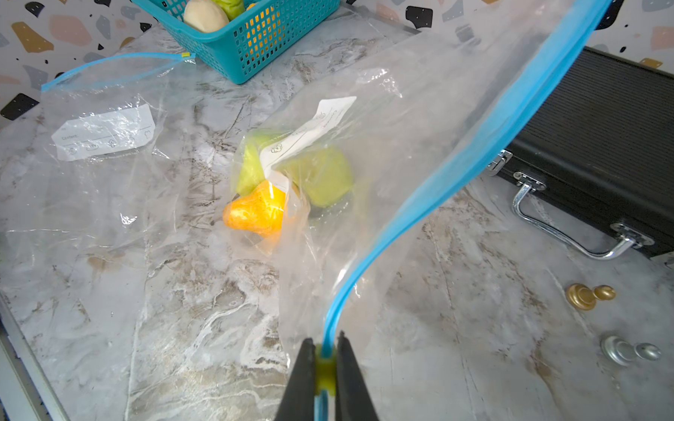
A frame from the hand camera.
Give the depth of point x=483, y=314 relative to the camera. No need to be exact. Approx. 0.28 m.
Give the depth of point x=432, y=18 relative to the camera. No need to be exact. Approx. 0.48 m.
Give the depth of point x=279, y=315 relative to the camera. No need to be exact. Approx. 0.28 m.
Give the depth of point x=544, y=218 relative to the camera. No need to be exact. Approx. 0.32 m.
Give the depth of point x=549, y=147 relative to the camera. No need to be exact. Approx. 0.28 m.
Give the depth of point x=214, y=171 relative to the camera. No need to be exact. Approx. 0.36 m.
